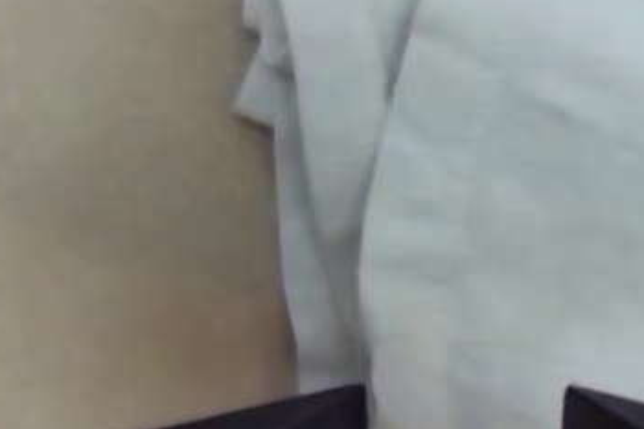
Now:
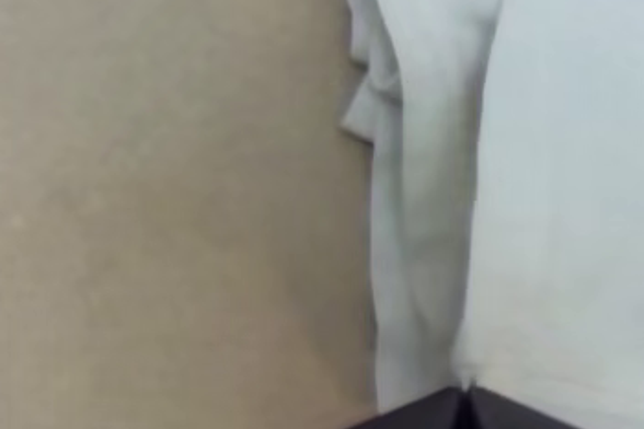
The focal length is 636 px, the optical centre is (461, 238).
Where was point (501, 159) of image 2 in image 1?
[428, 139]
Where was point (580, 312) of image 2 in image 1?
[528, 316]
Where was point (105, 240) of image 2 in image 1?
out of view
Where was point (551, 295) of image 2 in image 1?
[492, 299]
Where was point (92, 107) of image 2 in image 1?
out of view
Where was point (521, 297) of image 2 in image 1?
[457, 304]
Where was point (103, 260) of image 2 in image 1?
out of view
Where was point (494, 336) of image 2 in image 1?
[425, 353]
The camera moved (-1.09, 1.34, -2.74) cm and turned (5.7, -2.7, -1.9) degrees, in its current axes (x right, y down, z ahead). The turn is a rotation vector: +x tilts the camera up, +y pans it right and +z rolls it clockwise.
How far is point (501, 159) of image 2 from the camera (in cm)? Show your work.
Same point in image 1: (428, 139)
Lens distortion: small
Without the rotation = (428, 139) rotated by (-5.7, 2.7, 1.9) degrees = (460, 203)
Parallax in y = 203 - 159 = 44 px
Pixels from centre = 203 - 238 = -35 px
Depth = (focal length * move down - pixels from centre * move ahead) / parallax = (636 * 1.34 - (-35) * (-2.74)) / 44 = (852.24 - 95.9) / 44 = 756.34 / 44 = 17.2 cm
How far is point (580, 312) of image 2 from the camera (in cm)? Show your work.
Same point in image 1: (528, 316)
Lens distortion: small
Without the rotation = (528, 316) rotated by (-5.7, 2.7, 1.9) degrees = (556, 385)
Parallax in y = 385 - 312 = 73 px
Pixels from centre = 385 - 238 = 147 px
Depth = (focal length * move down - pixels from centre * move ahead) / parallax = (636 * 1.34 - 147 * (-2.74)) / 73 = (852.24 - (-402.78)) / 73 = 1255.02 / 73 = 17.2 cm
